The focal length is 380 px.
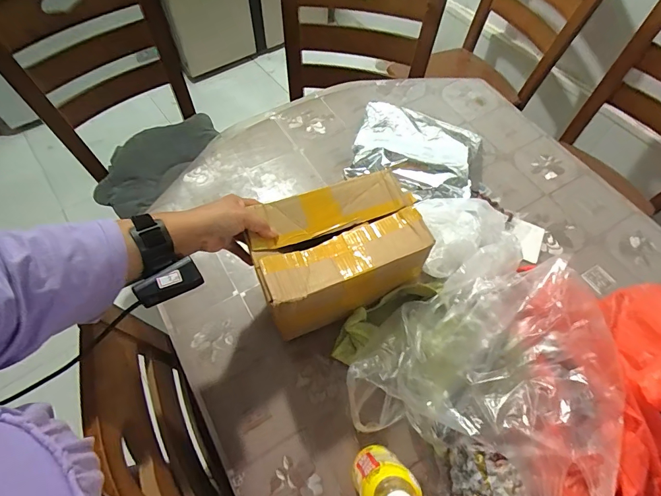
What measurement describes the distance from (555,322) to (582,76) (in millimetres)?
1310

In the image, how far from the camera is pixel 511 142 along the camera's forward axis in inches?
33.07

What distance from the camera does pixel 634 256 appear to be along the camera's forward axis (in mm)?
689

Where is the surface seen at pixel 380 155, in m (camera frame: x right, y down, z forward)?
(0.092, -0.168, 0.698)

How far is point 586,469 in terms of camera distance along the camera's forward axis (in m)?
0.44

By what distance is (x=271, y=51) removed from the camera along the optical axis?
2242mm

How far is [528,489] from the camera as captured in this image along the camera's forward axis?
477mm

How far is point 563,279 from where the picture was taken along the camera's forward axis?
46.1cm

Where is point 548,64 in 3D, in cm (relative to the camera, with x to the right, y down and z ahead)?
(74.9, -62.9, 131.0)

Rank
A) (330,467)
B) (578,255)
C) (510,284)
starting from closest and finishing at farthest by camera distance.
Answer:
(510,284) < (330,467) < (578,255)

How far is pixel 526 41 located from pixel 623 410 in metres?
1.59

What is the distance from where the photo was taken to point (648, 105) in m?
1.15

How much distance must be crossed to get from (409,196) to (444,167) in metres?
0.19

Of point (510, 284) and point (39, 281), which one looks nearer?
point (39, 281)

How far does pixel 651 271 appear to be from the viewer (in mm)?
679

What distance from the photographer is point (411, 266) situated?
53.2 cm

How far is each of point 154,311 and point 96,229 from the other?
260 mm

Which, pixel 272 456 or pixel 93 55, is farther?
pixel 93 55

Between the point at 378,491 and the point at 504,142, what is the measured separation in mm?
739

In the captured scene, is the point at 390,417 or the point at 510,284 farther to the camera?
the point at 390,417

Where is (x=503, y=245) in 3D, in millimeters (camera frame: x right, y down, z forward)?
(247, -4, 547)

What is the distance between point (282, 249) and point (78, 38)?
97.9 centimetres

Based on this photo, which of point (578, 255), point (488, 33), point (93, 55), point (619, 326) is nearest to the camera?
point (619, 326)
